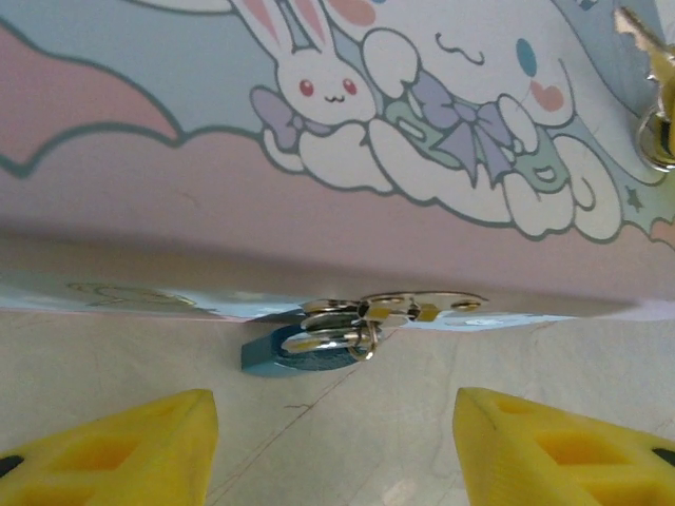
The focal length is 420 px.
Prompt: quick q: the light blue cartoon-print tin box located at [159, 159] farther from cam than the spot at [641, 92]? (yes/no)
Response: no

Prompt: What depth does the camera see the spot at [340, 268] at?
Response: around 4.8 cm

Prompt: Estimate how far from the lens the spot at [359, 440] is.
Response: around 12.3 cm

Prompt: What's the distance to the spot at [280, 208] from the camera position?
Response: around 4.5 cm

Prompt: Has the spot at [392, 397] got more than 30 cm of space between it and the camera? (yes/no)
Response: no

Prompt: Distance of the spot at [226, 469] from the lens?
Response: around 10.4 cm

